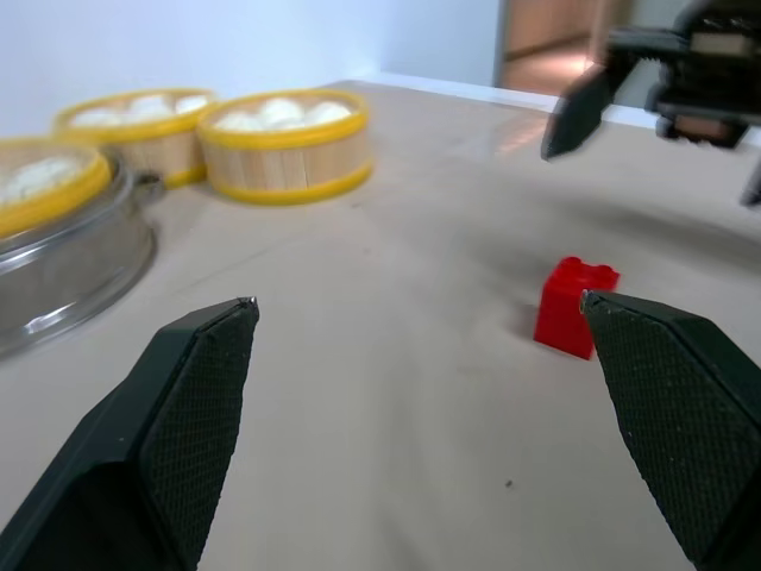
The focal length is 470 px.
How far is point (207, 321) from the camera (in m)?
0.08
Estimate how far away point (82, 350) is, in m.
0.25
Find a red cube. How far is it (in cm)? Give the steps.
Pixel: (561, 330)
Opposite edges: (558, 348), (587, 265)
Size in the image = sqrt((587 - 558)^2 + (348 - 265)^2) = 88 px
True size: about 4.3 cm
Depth = focal length * true size / size in the image = 470 * 4.3 / 88 = 23.0 cm
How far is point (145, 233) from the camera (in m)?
0.34
